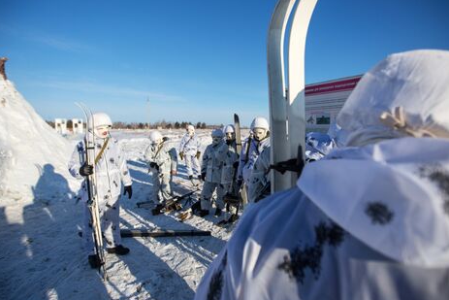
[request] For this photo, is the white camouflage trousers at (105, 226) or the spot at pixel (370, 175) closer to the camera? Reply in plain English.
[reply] Comparing the white camouflage trousers at (105, 226) with the spot at pixel (370, 175), the nearer to the camera is the spot at pixel (370, 175).
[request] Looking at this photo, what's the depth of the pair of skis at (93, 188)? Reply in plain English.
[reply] The range from the camera to the pair of skis at (93, 188) is 10.1 ft.
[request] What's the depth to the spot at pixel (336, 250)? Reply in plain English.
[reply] From where the picture was taken, the spot at pixel (336, 250) is about 3.8 ft away.
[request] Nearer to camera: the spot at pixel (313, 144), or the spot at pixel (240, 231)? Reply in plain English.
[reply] For the spot at pixel (313, 144) versus the spot at pixel (240, 231), closer to the camera is the spot at pixel (240, 231).
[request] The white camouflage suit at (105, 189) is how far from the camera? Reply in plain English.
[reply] The white camouflage suit at (105, 189) appears at a camera distance of 11.0 ft.
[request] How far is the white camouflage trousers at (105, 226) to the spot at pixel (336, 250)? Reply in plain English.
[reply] As the crow flies, the white camouflage trousers at (105, 226) to the spot at pixel (336, 250) is 10.6 ft.
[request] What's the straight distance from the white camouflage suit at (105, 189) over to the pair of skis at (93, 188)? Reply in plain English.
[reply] The white camouflage suit at (105, 189) and the pair of skis at (93, 188) sit about 0.9 ft from each other.
